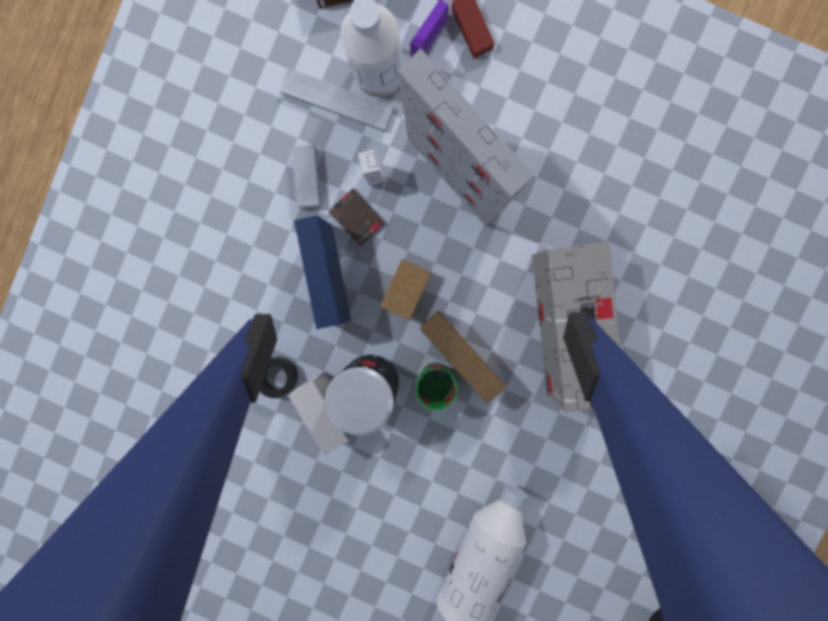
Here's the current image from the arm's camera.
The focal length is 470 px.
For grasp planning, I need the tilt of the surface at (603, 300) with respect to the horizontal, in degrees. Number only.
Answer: 0
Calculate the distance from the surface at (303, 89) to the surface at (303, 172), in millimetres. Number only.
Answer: 105
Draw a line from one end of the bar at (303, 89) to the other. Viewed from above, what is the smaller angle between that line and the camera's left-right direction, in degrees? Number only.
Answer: 21
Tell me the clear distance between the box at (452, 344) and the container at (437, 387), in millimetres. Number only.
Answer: 8
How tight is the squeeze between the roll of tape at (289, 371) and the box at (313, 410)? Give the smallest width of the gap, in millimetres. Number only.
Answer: 7
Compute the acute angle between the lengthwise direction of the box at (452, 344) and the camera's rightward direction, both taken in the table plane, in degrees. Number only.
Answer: 48
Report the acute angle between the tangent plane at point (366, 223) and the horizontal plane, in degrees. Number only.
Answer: 0
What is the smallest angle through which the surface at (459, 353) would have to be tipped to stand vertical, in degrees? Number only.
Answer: 90
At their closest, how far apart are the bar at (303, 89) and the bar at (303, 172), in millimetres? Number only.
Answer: 49
